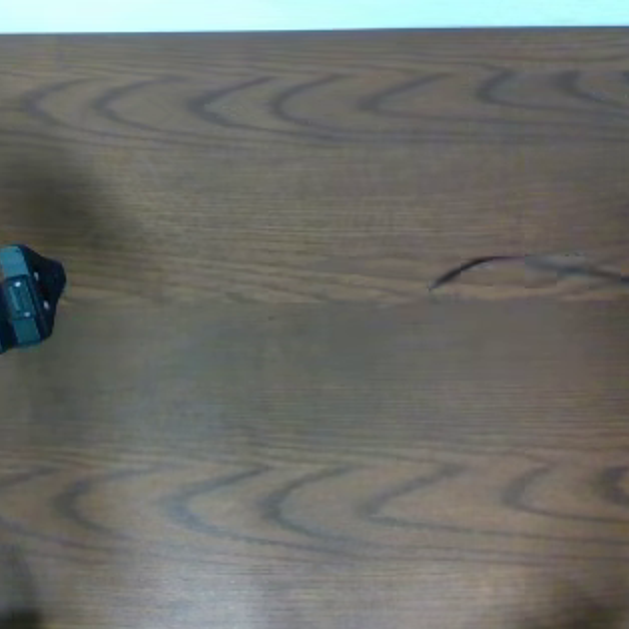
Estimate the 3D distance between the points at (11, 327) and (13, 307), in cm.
1.5
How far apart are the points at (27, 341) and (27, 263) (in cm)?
5.2
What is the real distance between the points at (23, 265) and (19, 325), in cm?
4.1
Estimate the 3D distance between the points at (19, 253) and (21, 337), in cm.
5.7
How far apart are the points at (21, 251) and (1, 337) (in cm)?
5.8
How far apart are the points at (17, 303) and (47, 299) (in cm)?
4.3
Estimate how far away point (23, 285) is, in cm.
60.0
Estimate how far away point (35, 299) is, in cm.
60.7
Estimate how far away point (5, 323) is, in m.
0.611
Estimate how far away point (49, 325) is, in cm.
62.3
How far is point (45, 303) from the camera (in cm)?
64.3
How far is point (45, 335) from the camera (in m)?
0.613
